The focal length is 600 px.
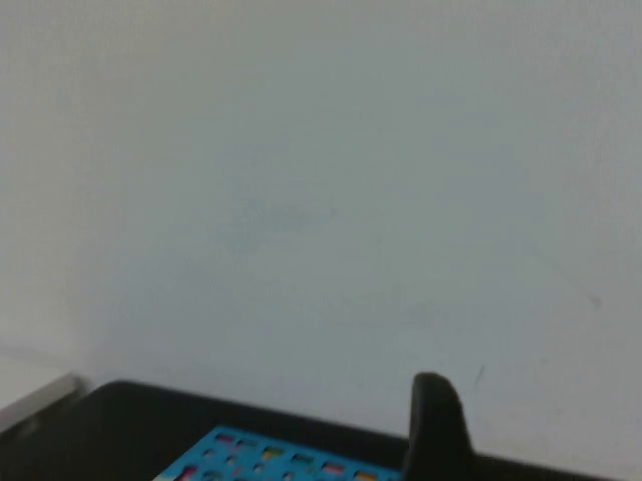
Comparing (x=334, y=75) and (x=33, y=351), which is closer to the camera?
(x=334, y=75)

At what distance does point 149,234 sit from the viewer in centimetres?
70.3

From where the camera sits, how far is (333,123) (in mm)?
575

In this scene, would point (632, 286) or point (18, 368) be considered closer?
point (632, 286)

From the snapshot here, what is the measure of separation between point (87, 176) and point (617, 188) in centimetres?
55.4

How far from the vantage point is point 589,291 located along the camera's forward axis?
0.530m

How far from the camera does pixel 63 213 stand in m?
0.742

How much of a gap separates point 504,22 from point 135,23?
36.4 centimetres

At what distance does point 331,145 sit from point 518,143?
17.0cm

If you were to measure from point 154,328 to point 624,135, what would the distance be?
545 millimetres

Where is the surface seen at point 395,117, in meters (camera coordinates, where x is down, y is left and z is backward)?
(-0.118, -0.075, -0.551)

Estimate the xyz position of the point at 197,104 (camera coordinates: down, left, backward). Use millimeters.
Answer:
(-147, 120, -627)

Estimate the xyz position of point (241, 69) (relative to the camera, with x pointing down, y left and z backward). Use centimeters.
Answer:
(-17.4, 7.1, -59.7)

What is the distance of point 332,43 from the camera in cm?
55.5

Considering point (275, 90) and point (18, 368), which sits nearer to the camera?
point (275, 90)

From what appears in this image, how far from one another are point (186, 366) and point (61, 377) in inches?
6.97

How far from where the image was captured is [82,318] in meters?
0.785

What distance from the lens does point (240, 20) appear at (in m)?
0.583

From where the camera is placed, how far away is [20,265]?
79.6cm

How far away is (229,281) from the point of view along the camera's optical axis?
681 millimetres

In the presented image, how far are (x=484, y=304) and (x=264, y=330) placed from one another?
24.7 centimetres
